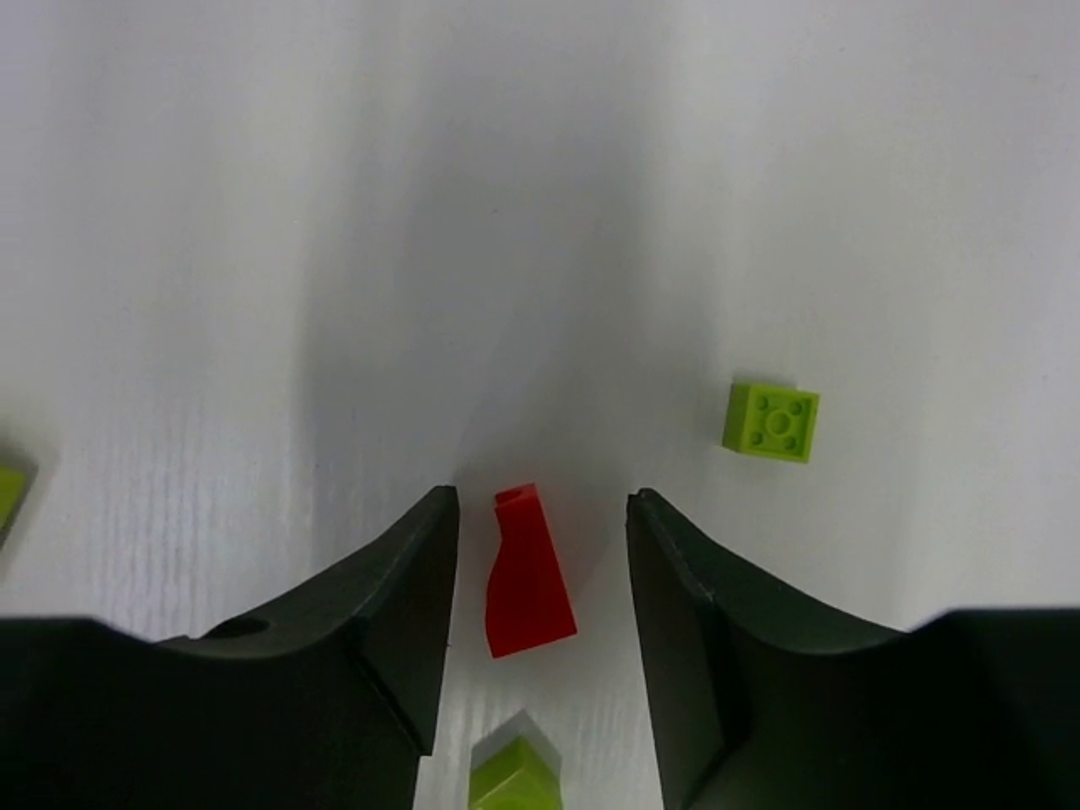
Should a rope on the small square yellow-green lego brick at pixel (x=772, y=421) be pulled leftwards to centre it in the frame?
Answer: Yes.
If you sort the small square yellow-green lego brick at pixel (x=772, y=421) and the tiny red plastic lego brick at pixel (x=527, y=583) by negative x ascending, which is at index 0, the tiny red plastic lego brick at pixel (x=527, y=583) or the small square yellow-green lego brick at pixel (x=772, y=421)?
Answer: The small square yellow-green lego brick.
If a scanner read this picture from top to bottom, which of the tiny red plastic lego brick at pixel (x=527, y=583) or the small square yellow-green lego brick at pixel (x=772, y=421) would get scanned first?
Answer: The small square yellow-green lego brick.
